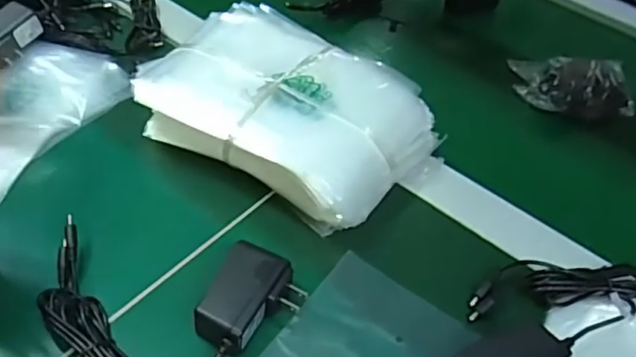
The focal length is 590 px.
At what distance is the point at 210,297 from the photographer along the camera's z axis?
382 millimetres

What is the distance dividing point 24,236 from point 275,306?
0.657ft

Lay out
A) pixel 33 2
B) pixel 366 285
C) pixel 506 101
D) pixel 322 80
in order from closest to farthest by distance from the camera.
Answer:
1. pixel 366 285
2. pixel 322 80
3. pixel 33 2
4. pixel 506 101

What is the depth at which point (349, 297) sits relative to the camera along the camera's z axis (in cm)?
43.3

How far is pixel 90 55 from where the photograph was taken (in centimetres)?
57.1

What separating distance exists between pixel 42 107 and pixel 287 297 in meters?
0.295

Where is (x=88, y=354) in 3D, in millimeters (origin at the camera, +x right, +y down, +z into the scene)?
(-141, 108, 350)

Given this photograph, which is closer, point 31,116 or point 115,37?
point 31,116

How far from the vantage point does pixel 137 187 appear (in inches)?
19.24

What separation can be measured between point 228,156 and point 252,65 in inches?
3.63

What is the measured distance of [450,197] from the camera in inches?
20.39

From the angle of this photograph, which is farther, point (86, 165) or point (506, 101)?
point (506, 101)

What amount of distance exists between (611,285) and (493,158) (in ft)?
0.842

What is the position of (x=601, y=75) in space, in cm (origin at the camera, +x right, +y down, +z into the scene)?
(29.6, -10.9, 64.7)

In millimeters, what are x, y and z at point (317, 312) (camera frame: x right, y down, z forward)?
(-1, 94, 416)

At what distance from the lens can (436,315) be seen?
1.420ft

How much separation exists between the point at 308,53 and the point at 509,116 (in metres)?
0.273

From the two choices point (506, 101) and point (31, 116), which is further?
point (506, 101)

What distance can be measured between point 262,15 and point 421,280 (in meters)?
0.284

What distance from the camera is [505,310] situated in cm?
43.2

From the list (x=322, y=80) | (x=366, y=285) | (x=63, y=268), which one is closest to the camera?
(x=63, y=268)

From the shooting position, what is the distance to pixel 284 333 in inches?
15.74

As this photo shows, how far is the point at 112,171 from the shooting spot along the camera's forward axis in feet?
1.609
